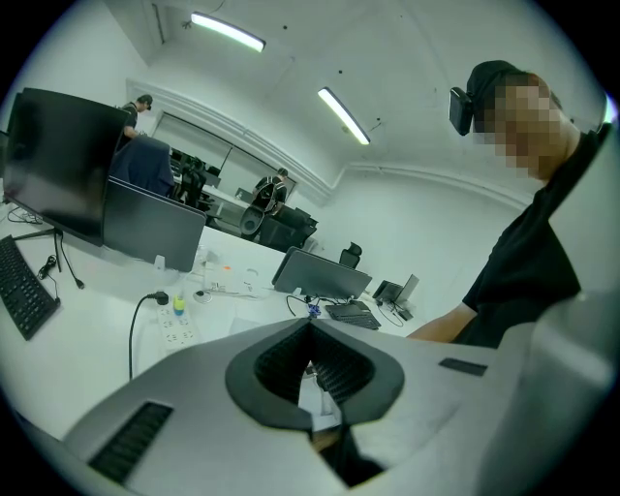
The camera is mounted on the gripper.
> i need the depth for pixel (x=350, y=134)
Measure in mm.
That's 2790 mm.
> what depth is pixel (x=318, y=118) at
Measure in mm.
2725 mm from the camera.
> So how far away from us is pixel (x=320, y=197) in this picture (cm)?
Its depth is about 414 cm.
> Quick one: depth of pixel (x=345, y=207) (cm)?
Roughly 355 cm from the viewpoint.
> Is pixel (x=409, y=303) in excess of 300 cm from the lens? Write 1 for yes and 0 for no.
0
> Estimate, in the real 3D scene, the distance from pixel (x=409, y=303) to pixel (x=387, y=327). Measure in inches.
Estimated: 44 in.
